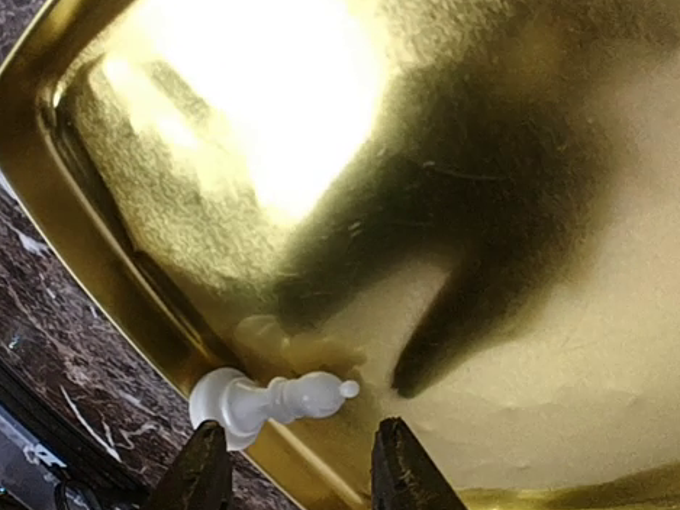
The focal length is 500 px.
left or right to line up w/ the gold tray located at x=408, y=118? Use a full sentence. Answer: Relative to the gripper, the gold tray located at x=408, y=118 is on the right.
